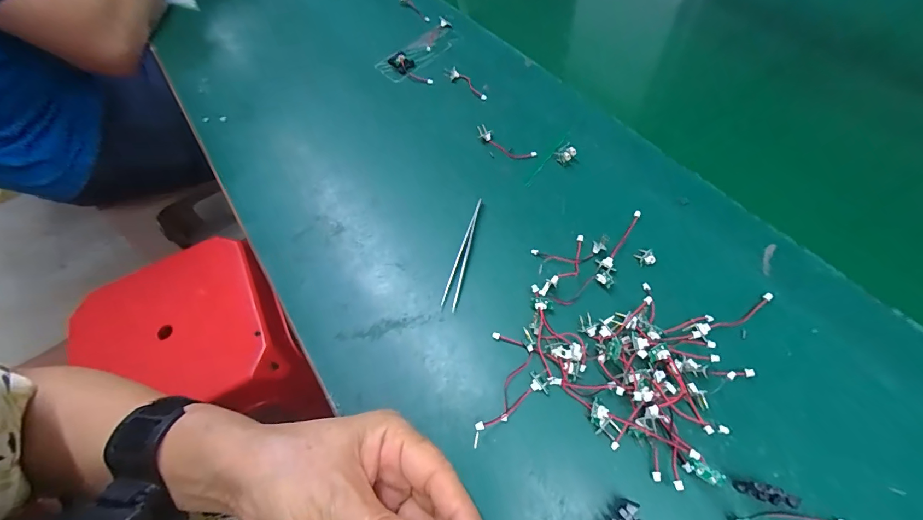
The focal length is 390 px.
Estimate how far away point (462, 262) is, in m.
0.31
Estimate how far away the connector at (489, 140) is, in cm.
37.5
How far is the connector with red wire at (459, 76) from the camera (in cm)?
41.2
